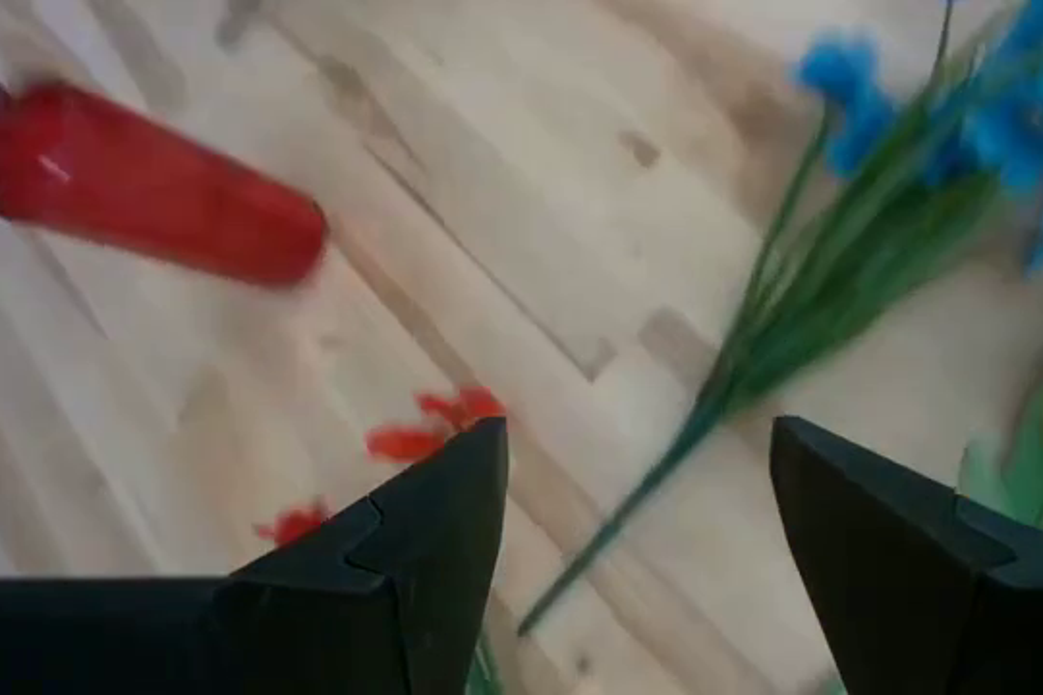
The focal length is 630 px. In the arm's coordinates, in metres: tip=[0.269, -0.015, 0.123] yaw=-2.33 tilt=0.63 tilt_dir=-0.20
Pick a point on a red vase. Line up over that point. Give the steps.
Red vase: pixel (89, 174)
Going straight down, the gripper lands at: (749, 445)
Error right in the picture ≈ -0.194 m
Error up in the picture ≈ 0.086 m
Picture right, in the arm's axes = (cos(yaw), sin(yaw)) = (cos(-2.33), sin(-2.33)) = (-0.688, -0.725)
Picture up, in the arm's axes = (-sin(yaw), cos(yaw)) = (0.725, -0.688)
Move = error right × picture right + error up × picture up = -0.194 × (-0.688, -0.725) + 0.086 × (0.725, -0.688) = (0.196, 0.081) m
Goal = tip + move = (0.269, -0.015) + (0.196, 0.081) = (0.465, 0.066) m
Length of the move = √(0.196² + 0.081²) = 0.212 m
Lined up before the move (within 0.02 m)? 0.212 ≥ 0.02, so no
